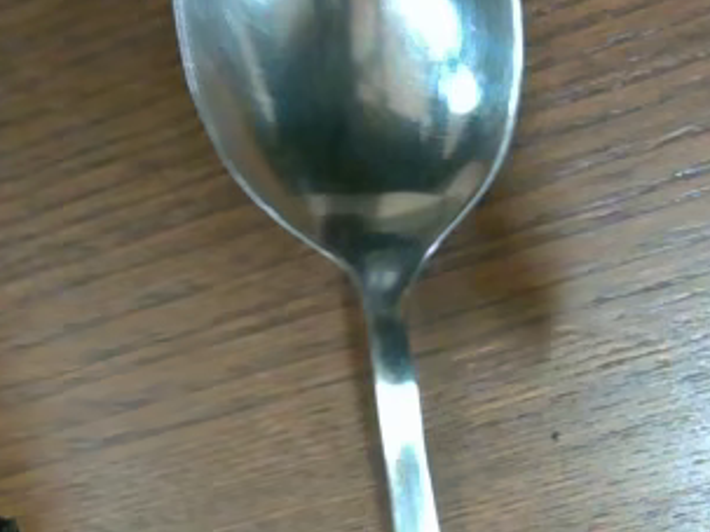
(1) Given the spot at 563,64 and the spot at 537,514, return the one closer to the camera.
Solution: the spot at 563,64
